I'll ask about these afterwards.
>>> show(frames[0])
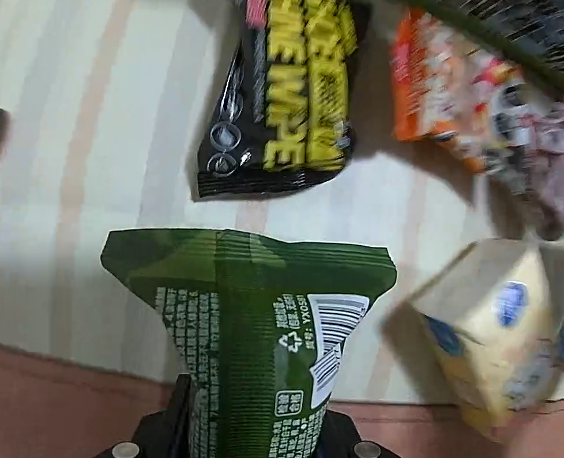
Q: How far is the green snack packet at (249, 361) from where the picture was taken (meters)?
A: 0.070 m
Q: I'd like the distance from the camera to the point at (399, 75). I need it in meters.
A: 0.117 m
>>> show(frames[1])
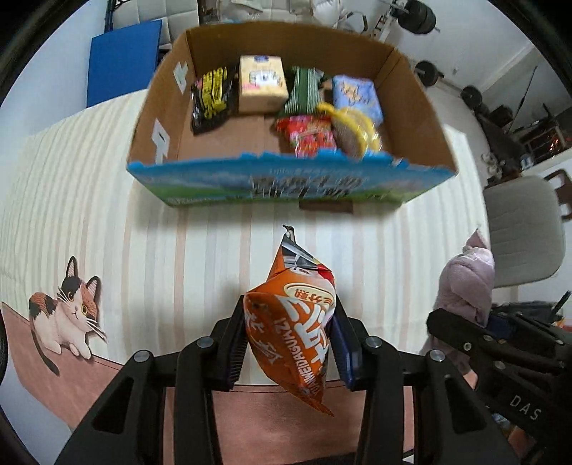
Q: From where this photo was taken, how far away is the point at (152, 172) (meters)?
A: 0.150 m
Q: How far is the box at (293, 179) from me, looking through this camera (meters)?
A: 0.197 m
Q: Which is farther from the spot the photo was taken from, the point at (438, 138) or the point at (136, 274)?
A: the point at (136, 274)
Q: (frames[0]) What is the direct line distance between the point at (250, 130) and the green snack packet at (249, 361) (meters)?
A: 0.071 m
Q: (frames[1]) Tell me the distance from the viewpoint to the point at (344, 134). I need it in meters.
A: 0.245 m
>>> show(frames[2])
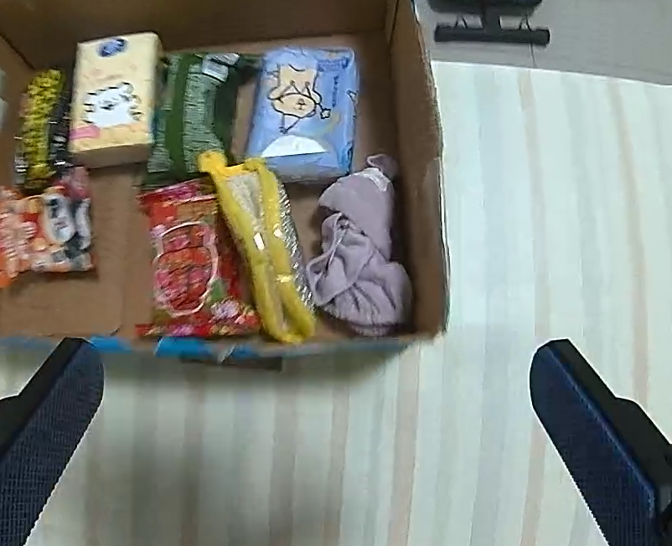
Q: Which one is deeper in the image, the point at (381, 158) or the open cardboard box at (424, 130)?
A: the point at (381, 158)
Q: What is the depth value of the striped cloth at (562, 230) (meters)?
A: 0.345 m
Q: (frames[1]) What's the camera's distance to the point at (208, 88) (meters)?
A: 0.238 m
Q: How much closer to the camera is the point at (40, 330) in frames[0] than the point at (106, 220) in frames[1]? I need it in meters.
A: 0.130 m
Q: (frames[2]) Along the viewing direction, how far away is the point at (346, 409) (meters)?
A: 0.330 m
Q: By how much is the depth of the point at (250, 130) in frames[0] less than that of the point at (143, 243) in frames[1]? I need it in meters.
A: 0.124 m
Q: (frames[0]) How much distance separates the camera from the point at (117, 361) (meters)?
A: 0.104 m
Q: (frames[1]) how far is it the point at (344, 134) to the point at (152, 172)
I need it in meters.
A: 0.219 m
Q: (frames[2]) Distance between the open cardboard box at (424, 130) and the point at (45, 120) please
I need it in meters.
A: 0.270 m
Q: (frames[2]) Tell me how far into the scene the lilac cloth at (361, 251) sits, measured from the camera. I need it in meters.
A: 0.292 m
